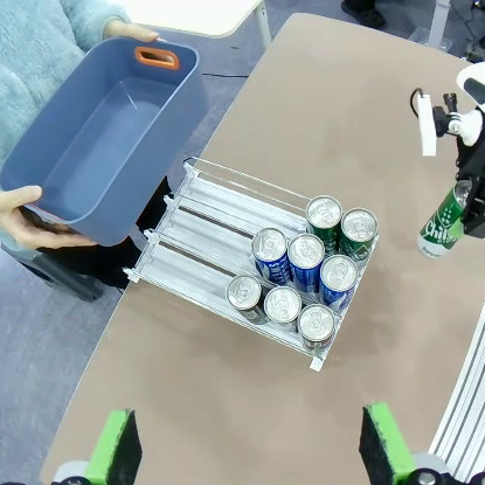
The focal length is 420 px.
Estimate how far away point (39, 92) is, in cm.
55.2
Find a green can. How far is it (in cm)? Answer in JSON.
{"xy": [359, 228], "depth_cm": 57.1}
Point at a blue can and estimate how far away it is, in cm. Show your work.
Location: (304, 248)
Edge pixels: (290, 264), (320, 264)
Apparent span = 320 - 290 = 30 px
True span ≈ 4.1 cm
Distance = focal length * true span / apparent span = 420 * 4.1 / 30 = 57.4 cm
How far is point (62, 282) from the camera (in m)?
1.543
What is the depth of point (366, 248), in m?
0.601
